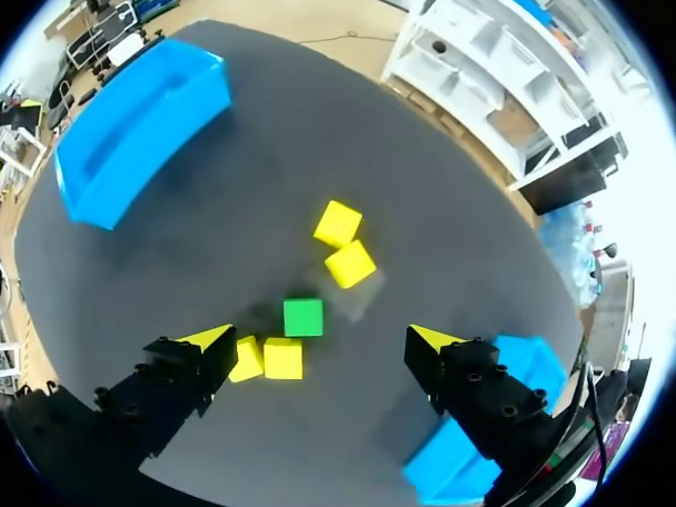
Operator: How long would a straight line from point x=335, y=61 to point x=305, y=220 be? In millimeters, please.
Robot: ~256mm
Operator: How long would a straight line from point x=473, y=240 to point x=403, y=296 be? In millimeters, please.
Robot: ~114mm
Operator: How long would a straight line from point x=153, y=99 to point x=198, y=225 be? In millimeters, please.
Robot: ~238mm
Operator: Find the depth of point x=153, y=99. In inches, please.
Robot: ~8.1in
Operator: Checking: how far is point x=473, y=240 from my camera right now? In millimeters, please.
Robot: ~246mm
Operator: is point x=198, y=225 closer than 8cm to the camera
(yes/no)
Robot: no
